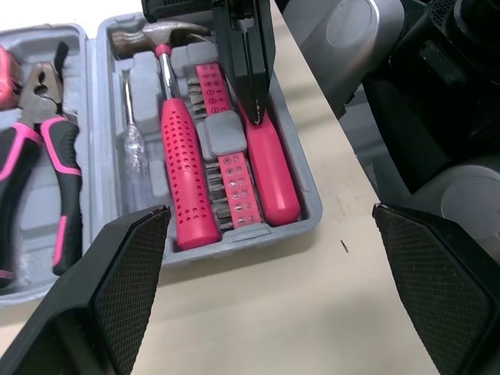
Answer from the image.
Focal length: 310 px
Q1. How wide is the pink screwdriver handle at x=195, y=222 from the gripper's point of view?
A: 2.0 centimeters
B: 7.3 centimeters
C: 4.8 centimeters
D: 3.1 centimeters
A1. A

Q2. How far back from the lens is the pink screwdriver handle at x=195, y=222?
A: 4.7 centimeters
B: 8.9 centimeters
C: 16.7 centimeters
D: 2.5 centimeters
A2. C

